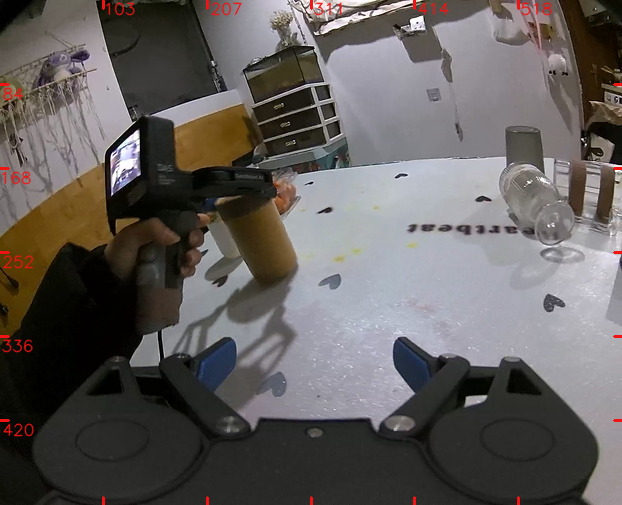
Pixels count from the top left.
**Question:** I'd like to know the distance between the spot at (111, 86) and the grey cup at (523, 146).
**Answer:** 142.2 cm

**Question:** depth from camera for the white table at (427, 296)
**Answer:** 28.2 cm

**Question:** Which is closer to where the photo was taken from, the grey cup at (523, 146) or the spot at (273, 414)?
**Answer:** the spot at (273, 414)

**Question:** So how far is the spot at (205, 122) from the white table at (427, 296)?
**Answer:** 142.3 cm

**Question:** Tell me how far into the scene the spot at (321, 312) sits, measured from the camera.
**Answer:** 31.4 cm

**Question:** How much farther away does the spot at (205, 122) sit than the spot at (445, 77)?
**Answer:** 34.6 cm

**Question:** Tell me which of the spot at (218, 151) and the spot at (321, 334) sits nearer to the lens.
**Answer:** the spot at (321, 334)

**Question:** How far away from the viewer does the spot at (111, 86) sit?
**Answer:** 80.8 cm

